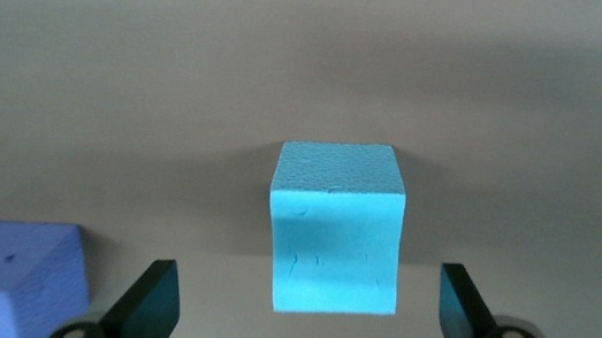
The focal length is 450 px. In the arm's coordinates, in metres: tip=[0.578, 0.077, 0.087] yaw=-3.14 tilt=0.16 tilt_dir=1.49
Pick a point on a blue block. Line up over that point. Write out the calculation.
Blue block: at (337, 194)
Going straight down, the gripper lands at: (317, 230)
Error right in the picture ≈ 0.009 m
Error up in the picture ≈ 0.017 m
Picture right, in the arm's axes = (cos(yaw), sin(yaw)) = (cos(-3.14), sin(-3.14)) = (-1.000, -0.002)
Picture up, in the arm's axes = (-sin(yaw), cos(yaw)) = (0.002, -1.000)
Move = error right * picture right + error up * picture up = 0.009 * (-1.000, -0.002) + 0.017 * (0.002, -1.000) = (-0.009, -0.017) m
Target = tip + move = (0.578, 0.077) + (-0.009, -0.017) = (0.569, 0.060) m
Length of the move = sqrt((-0.009)^2 + (-0.017)^2) = 0.019 m
Lined up to begin with (within 0.02 m)? 0.019 < 0.02, so yes
